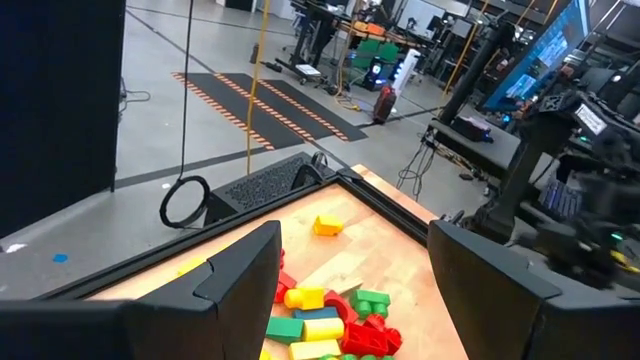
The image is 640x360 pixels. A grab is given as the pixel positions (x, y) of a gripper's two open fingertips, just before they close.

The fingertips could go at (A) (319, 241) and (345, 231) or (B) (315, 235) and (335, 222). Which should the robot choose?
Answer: B

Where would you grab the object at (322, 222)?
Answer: [[308, 224], [344, 232]]

